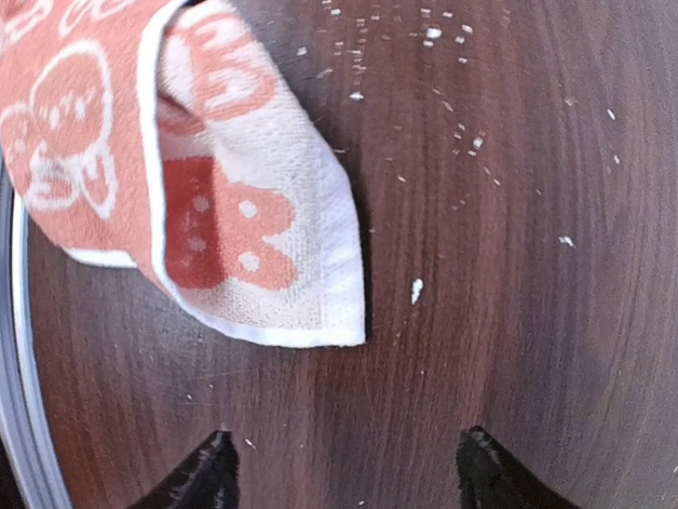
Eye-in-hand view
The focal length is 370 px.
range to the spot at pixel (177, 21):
3.6 in
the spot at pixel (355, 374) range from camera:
5.4 in
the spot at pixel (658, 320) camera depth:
5.3 in
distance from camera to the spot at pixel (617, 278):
5.2 in
